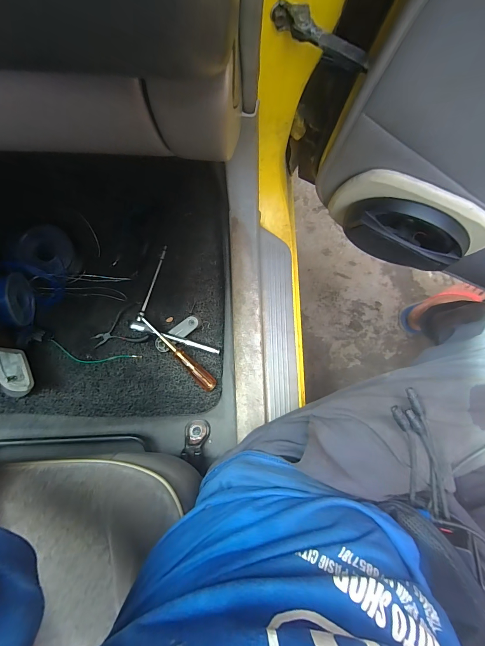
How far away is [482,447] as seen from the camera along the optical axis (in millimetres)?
339

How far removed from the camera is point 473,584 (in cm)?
29.5

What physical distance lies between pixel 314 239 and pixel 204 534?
0.76 meters

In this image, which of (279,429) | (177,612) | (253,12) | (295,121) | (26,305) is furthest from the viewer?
(26,305)

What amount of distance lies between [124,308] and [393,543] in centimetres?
56.4

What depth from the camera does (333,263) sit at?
0.83m

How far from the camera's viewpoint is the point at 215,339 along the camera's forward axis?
616mm

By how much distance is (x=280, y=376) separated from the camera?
1.710 feet

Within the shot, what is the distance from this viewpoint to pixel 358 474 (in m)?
0.32

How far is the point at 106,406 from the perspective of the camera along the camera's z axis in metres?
0.59

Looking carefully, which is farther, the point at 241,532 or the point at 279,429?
the point at 279,429

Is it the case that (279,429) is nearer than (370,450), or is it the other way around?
(370,450)

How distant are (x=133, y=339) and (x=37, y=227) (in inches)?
10.94

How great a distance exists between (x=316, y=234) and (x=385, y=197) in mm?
480

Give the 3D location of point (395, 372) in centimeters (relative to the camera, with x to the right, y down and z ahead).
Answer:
(21.4, 7.0, 41.0)

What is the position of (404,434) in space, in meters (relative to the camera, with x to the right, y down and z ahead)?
(0.182, 0.125, 0.328)

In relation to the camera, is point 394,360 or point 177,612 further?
point 394,360

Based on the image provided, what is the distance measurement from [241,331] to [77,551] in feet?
1.18

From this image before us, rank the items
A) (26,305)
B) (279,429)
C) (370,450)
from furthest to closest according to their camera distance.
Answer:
(26,305), (279,429), (370,450)

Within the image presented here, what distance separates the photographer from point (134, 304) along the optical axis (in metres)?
0.61

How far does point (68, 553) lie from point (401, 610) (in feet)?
1.17

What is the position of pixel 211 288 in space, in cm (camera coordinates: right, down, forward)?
(-6.6, -7.3, 61.7)

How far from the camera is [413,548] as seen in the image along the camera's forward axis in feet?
1.00
